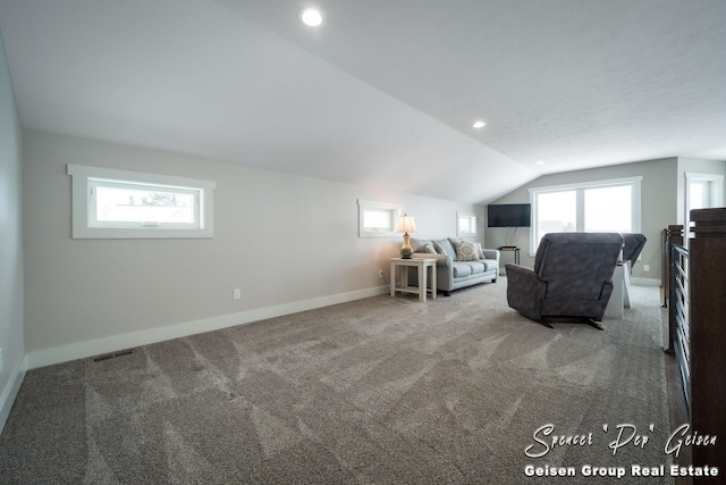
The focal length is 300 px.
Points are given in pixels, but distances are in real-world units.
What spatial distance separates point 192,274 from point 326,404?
87.5 inches

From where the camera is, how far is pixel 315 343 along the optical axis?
2879 mm

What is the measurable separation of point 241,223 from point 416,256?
2.87 metres

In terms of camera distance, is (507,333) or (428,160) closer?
(507,333)

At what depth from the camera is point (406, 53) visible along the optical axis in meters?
2.42

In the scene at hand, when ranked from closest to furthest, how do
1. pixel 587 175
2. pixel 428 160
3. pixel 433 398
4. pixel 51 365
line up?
pixel 433 398
pixel 51 365
pixel 428 160
pixel 587 175

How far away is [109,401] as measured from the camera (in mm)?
1895

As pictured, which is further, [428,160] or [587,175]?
[587,175]

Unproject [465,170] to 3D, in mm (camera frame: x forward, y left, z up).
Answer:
(5793, -1971, 1372)

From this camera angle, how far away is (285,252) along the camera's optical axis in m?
4.01

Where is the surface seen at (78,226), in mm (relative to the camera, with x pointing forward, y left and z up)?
(2590, 2439, 136)

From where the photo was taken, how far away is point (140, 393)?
1.99 meters

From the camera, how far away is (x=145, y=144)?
9.48 feet

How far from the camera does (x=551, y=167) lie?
21.6ft

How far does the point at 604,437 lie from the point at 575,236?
221cm

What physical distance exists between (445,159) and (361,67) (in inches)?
111

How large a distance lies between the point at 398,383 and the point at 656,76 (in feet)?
12.0

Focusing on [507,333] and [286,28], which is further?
[507,333]

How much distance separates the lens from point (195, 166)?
128 inches

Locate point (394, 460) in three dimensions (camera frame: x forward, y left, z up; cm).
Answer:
(136, -14, -98)

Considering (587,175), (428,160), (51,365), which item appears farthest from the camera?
(587,175)

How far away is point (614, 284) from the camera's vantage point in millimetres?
3578

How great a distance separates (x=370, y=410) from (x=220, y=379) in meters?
1.14
